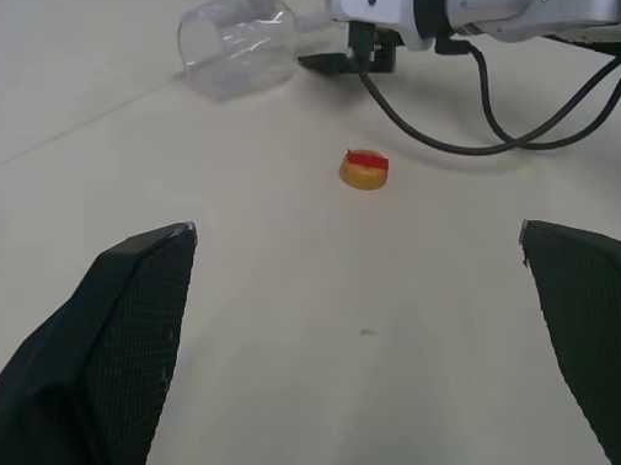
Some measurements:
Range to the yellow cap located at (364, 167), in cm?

approx. 29.9 cm

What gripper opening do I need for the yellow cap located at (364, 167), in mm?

approx. 27 mm

